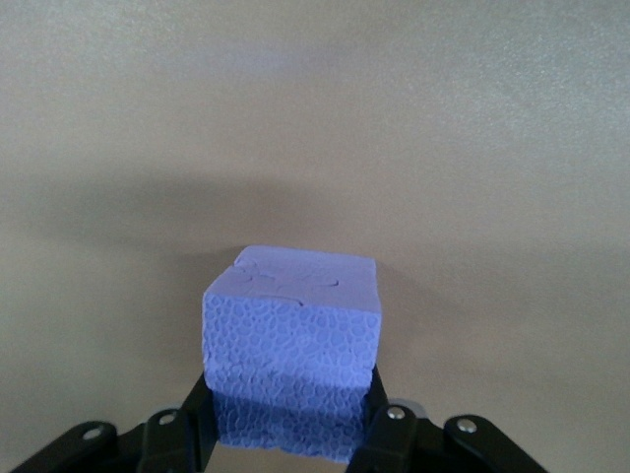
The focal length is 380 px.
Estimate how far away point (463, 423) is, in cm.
10.6
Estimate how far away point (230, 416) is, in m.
0.13
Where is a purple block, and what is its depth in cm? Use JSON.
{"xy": [291, 315], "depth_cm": 12.4}
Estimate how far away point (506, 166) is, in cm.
15.6
